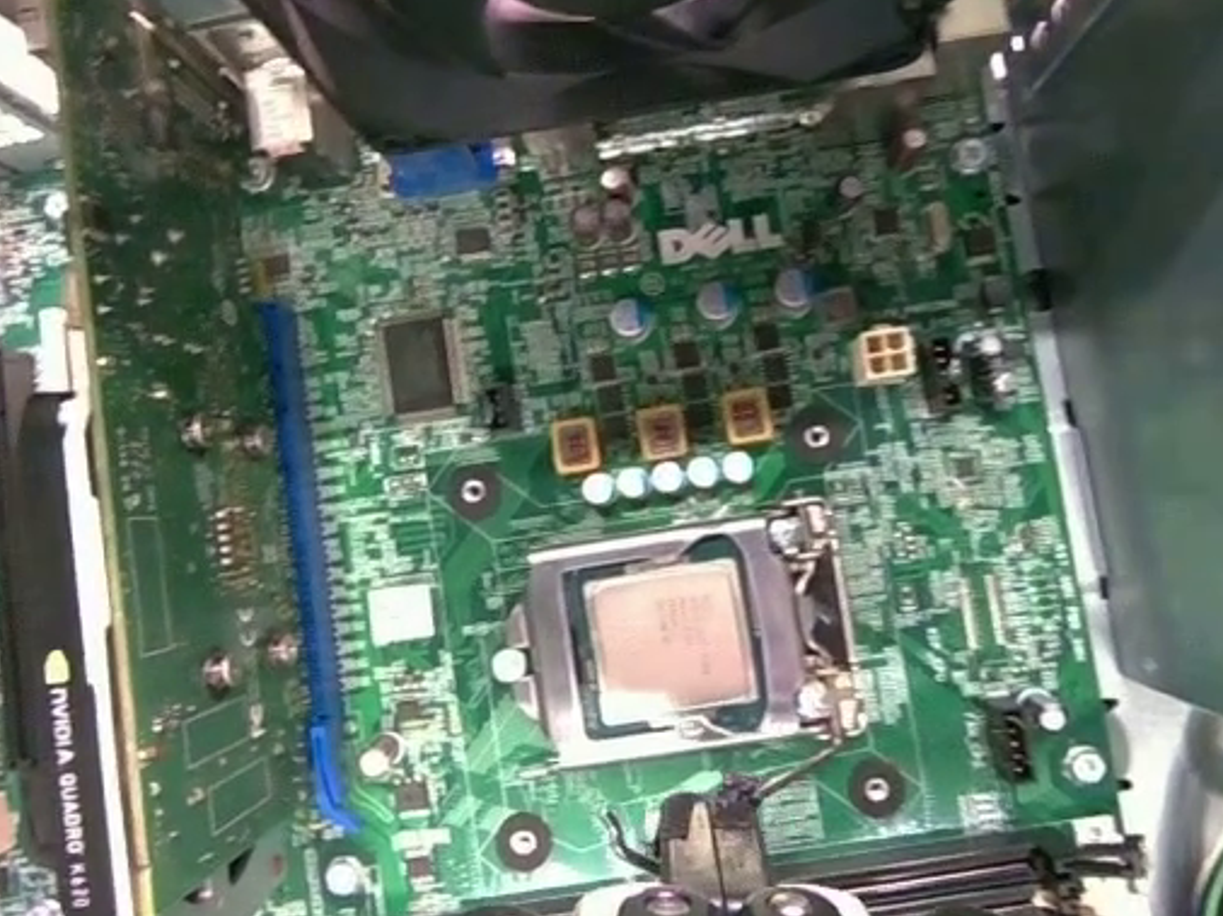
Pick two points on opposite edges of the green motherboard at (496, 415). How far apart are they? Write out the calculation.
Physical size ≈ 18.1 cm
Endpoints: (97, 496), (1026, 308)
Size in the image = sqrt((1026 - 97)^2 + (496 - 308)^2) = 948 px
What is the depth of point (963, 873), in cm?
19.4
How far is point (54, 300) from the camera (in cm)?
21.6
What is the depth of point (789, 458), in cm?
20.7
